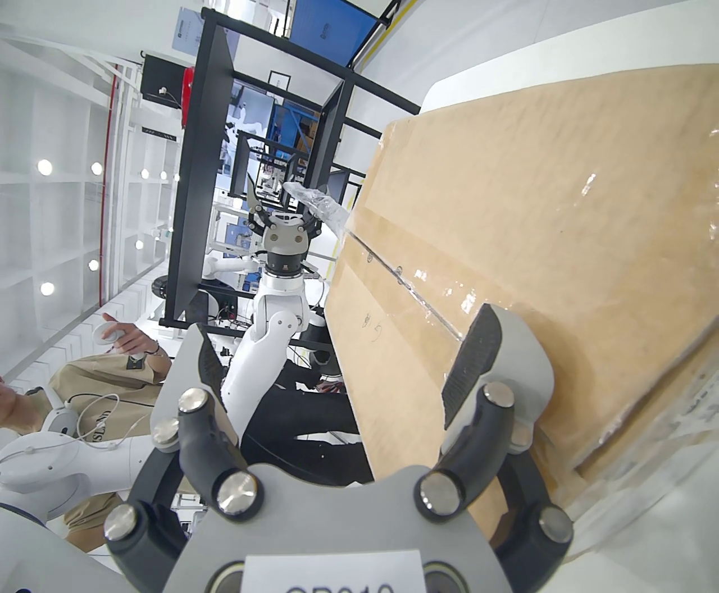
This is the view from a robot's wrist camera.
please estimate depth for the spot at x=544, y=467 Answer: 78 mm
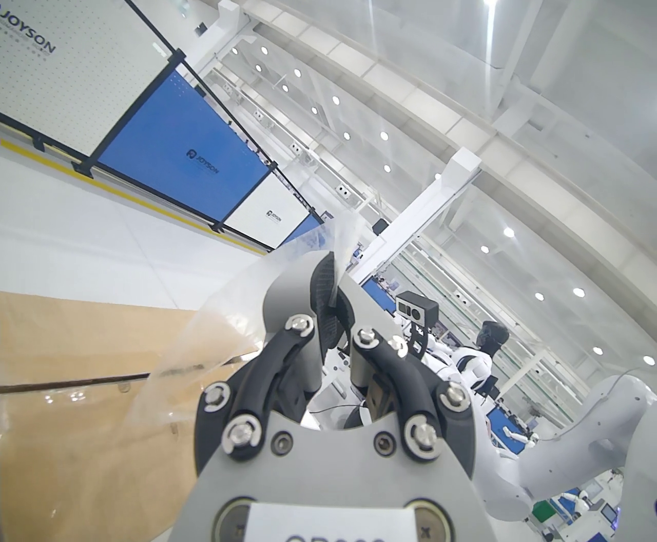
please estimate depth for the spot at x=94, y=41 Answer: 1272 mm
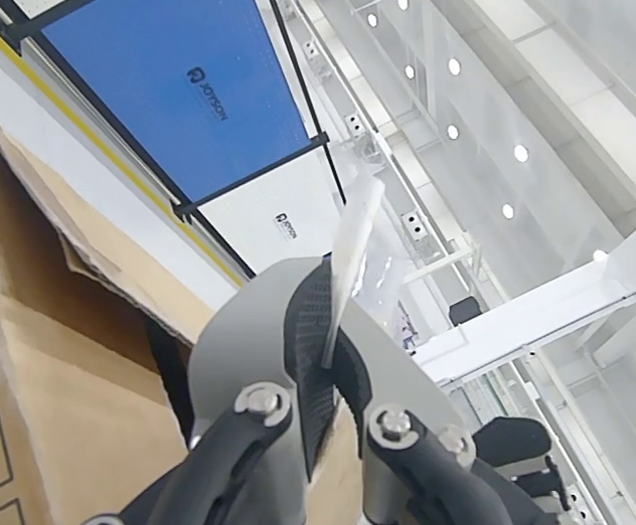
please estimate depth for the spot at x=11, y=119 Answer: 1800 mm
